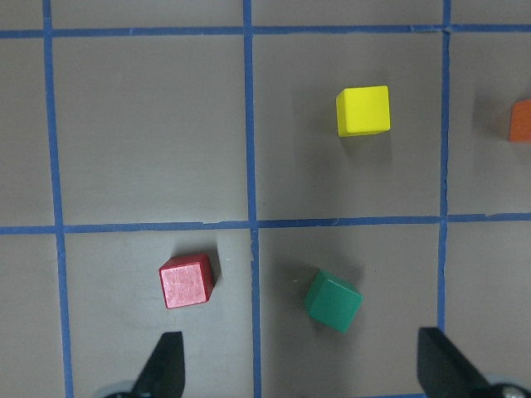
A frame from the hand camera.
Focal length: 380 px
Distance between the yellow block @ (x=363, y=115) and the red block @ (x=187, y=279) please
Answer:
27.1 cm
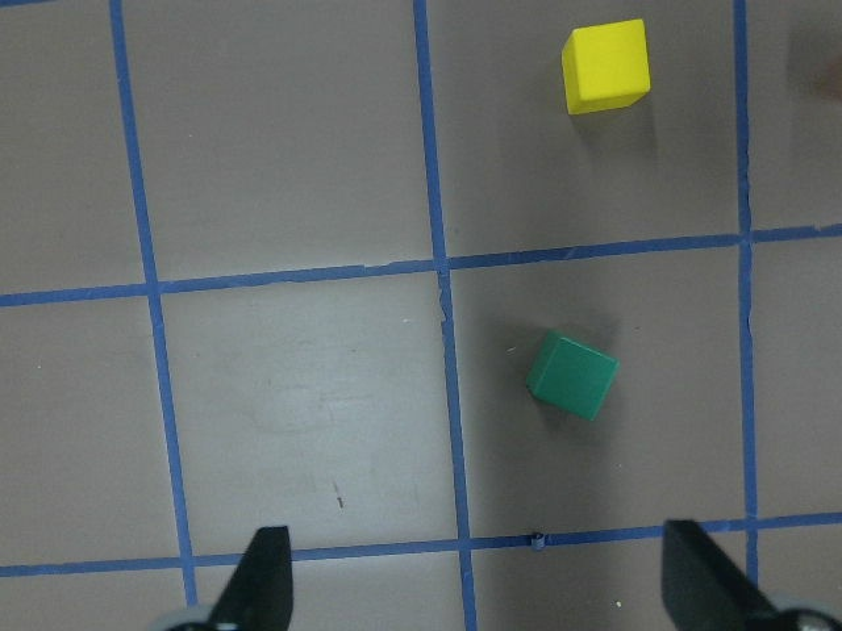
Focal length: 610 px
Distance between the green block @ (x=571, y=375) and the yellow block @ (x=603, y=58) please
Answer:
22.5 cm
